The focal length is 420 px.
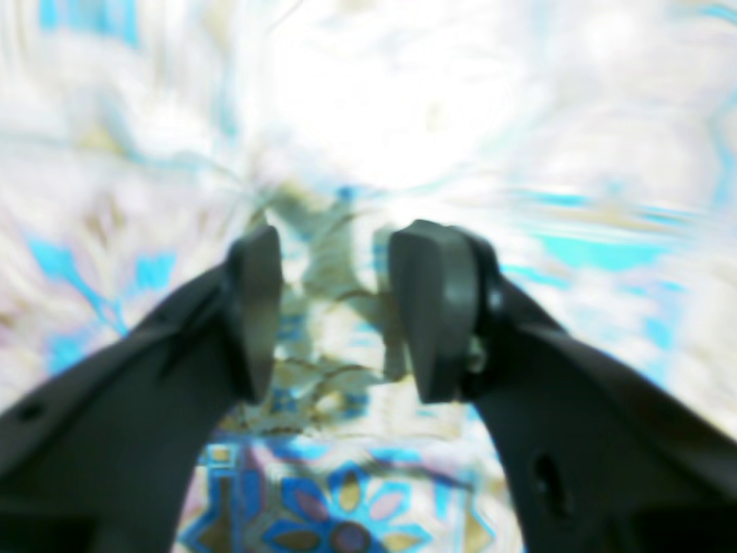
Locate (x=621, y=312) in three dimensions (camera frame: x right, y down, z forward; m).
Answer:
(0.101, 0.015, 0.168)

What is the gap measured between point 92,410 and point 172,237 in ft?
0.31

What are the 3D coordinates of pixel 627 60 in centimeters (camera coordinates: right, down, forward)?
(9.0, -7.5, 14.7)

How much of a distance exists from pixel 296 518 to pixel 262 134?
14.9 cm

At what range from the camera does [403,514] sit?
0.17 metres

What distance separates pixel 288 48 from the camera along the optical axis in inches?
5.13

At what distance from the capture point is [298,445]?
16.2 cm

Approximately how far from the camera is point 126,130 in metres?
0.13

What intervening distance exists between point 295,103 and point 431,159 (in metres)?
0.05

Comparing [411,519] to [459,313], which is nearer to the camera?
[459,313]

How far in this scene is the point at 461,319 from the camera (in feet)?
0.28

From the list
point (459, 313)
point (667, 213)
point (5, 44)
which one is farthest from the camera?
point (667, 213)

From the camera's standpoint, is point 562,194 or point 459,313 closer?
point 459,313

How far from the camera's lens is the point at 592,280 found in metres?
0.16

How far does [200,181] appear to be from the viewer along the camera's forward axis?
0.447ft

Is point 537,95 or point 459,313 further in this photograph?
point 537,95

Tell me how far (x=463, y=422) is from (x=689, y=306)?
105 mm

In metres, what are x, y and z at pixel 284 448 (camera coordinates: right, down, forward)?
(-0.033, 0.067, 0.162)

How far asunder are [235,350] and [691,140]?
17.8 cm

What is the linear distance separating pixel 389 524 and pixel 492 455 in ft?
0.17

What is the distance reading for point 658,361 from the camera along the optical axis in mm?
174

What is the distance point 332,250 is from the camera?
14.8 cm

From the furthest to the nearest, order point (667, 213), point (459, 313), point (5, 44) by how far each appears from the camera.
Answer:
1. point (667, 213)
2. point (5, 44)
3. point (459, 313)
